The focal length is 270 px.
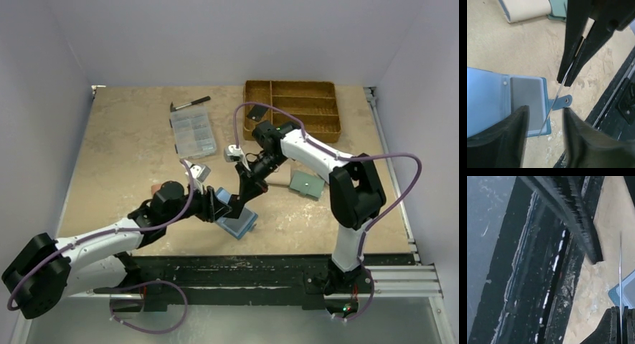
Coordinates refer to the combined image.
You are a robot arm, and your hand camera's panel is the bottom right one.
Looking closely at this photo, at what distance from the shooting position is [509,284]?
14.76 inches

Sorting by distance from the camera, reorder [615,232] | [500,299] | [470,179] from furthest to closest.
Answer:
[470,179] → [500,299] → [615,232]

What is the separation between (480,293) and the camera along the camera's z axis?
411 millimetres

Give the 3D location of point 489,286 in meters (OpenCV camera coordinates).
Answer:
(-0.079, 0.036, 0.401)

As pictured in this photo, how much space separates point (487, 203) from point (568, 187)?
342 mm

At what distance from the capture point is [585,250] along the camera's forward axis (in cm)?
14.6

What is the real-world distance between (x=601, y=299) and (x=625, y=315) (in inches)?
6.64

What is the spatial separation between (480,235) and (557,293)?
0.167 meters

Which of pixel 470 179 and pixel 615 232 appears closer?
pixel 615 232

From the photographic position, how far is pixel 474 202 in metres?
0.463

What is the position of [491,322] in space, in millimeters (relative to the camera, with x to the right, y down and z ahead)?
(-73, 81, 384)

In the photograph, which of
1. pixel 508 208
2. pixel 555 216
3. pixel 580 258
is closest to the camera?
pixel 580 258

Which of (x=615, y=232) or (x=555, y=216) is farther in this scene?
(x=555, y=216)

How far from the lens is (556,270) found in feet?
1.100

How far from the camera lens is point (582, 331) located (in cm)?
29.7

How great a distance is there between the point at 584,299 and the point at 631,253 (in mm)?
74

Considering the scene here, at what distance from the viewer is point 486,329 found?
388 millimetres

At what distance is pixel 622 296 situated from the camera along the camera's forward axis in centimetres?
25.6

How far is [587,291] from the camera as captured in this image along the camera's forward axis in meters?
0.301

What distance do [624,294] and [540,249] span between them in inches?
5.37

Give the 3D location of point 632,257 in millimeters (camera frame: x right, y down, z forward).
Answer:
(83, -2, 270)

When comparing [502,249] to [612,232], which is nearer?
[612,232]
